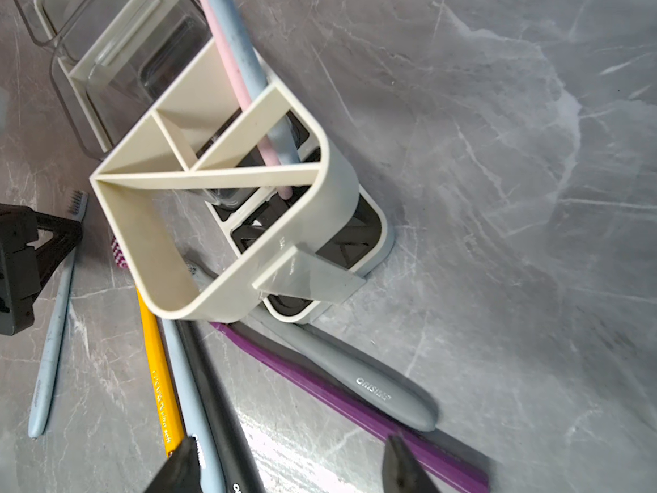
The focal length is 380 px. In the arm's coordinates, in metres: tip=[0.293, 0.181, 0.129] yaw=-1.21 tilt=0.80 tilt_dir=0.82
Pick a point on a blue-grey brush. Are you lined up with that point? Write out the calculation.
Blue-grey brush: at (223, 7)
Going straight down, the gripper lands at: (382, 397)
Error right in the image ≈ -0.005 m
Error up in the image ≈ 0.099 m
Image right, in the arm's axes = (cos(yaw), sin(yaw)) = (cos(-1.21), sin(-1.21)) = (0.353, -0.936)
Image up, in the arm's axes = (-sin(yaw), cos(yaw)) = (0.936, 0.353)
Move = error right × image right + error up × image up = -0.005 × (0.353, -0.936) + 0.099 × (0.936, 0.353) = (0.091, 0.040) m
New position = tip + move = (0.293, 0.181) + (0.091, 0.040) = (0.384, 0.221) m
Distance to move = √(0.091² + 0.040²) = 0.099 m
Lined up (within 0.02 m)? 0.099 ≥ 0.02, so no
